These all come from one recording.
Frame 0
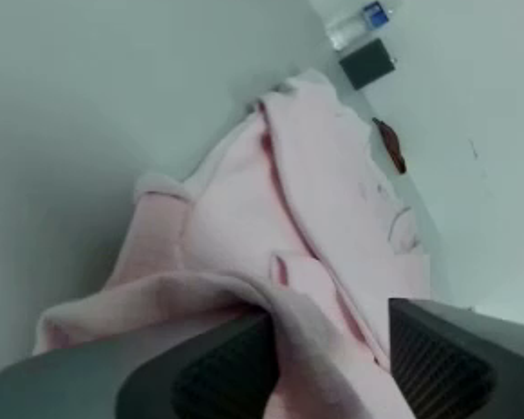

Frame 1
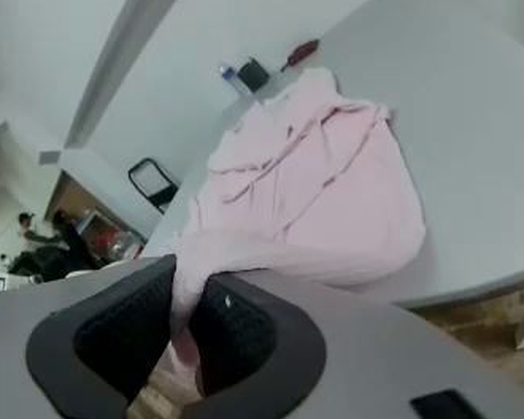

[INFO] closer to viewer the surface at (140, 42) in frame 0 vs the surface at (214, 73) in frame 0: surface at (140, 42) in frame 0
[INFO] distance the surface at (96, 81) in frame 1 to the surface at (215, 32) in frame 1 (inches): 35
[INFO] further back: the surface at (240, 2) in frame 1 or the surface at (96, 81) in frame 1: surface at (96, 81) in frame 1
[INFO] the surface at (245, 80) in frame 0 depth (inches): 9
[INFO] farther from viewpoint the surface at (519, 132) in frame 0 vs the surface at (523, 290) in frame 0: surface at (523, 290) in frame 0
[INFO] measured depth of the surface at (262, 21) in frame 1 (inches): 32
